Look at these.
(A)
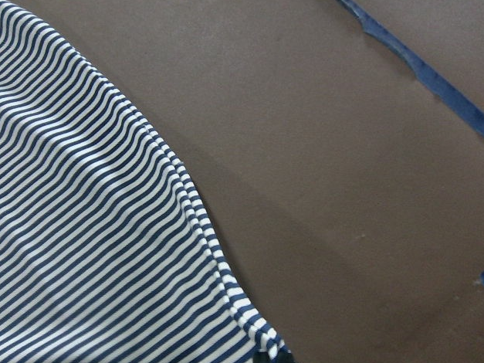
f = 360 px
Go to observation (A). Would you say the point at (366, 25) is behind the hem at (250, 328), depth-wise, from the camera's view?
Yep
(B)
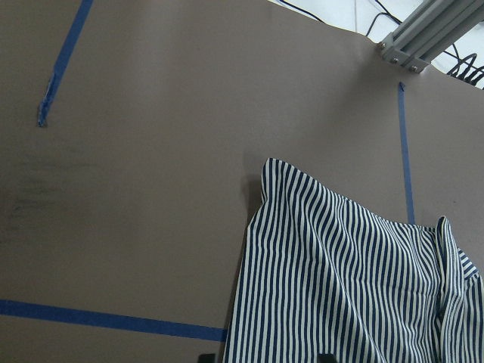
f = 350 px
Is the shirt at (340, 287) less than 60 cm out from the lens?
Yep
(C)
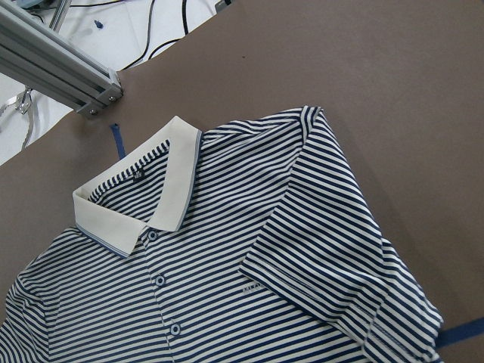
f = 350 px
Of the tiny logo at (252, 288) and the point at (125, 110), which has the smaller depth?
tiny logo at (252, 288)
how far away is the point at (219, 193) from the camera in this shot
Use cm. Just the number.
36.2
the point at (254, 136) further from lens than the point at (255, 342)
Yep
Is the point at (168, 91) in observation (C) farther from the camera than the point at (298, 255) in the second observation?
Yep
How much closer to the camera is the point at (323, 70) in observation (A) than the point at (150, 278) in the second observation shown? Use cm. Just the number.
7.4
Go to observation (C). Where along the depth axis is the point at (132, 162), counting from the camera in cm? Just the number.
41.2
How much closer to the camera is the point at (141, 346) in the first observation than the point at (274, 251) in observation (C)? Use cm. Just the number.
12.1
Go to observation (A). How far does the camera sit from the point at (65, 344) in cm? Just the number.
20.5
